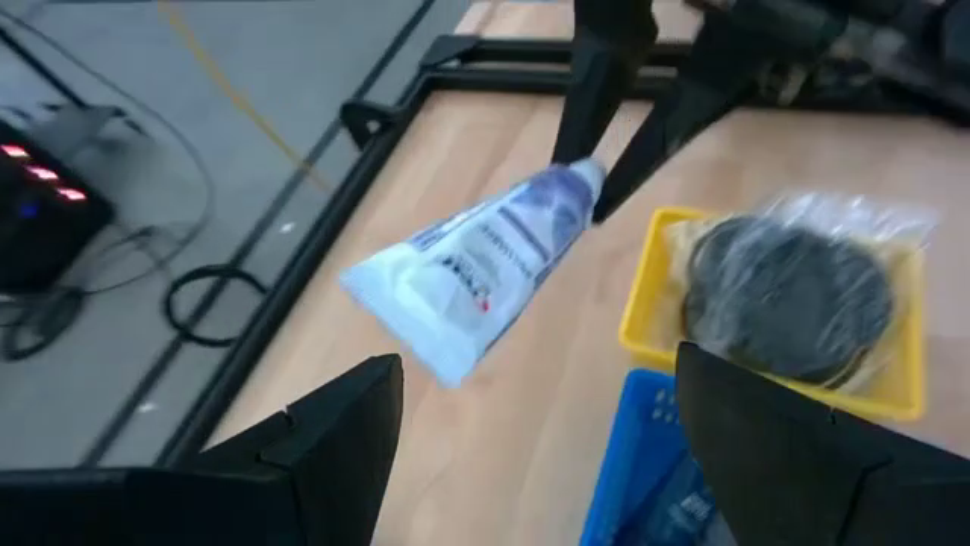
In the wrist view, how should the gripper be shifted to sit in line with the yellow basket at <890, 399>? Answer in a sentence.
The gripper is lined up with the yellow basket at <890, 399> once it moves 8.0 in to the right and 3.7 in down.
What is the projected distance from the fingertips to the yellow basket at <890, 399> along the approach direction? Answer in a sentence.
The along-axis distance from the fingertips to the yellow basket at <890, 399> works out to 5.0 in.
